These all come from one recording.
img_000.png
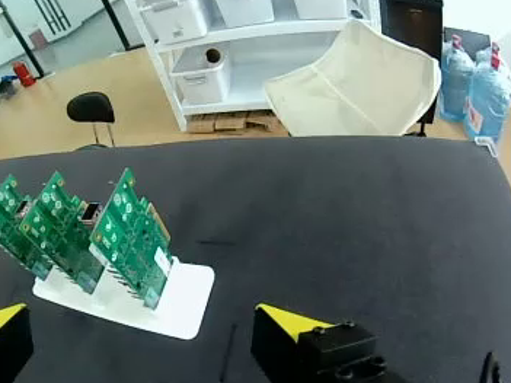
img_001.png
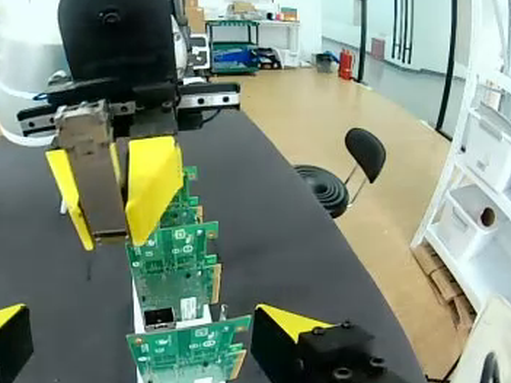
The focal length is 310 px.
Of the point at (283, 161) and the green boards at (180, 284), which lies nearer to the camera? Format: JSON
{"value": "green boards at (180, 284)"}
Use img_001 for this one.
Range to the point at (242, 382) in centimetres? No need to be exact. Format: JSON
{"value_cm": 25}
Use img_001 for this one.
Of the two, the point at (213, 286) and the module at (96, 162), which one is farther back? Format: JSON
{"value": "point at (213, 286)"}
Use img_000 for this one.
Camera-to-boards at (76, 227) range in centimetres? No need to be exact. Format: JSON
{"value_cm": 24}
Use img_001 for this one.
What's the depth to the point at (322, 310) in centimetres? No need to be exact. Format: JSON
{"value_cm": 33}
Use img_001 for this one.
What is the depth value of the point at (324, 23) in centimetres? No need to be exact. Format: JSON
{"value_cm": 430}
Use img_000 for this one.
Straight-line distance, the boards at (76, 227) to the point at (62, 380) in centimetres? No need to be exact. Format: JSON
{"value_cm": 17}
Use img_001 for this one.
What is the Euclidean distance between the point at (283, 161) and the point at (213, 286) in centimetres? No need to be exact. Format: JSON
{"value_cm": 38}
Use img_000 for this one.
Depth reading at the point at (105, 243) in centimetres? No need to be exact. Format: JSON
{"value_cm": 18}
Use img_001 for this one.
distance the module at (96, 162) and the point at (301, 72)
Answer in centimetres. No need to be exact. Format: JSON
{"value_cm": 437}
